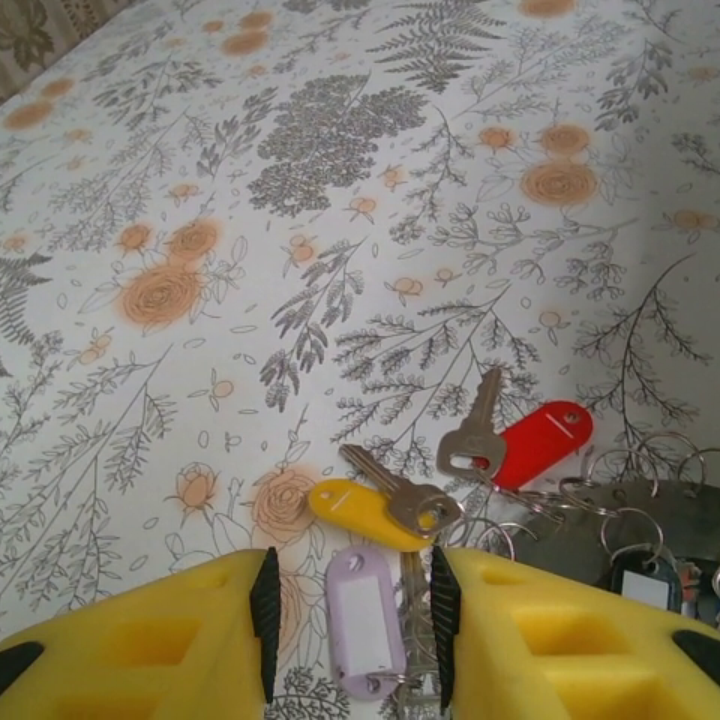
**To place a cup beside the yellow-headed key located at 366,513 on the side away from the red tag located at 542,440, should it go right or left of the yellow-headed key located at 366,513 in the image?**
Left

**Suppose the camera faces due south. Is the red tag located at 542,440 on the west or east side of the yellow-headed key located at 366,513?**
West

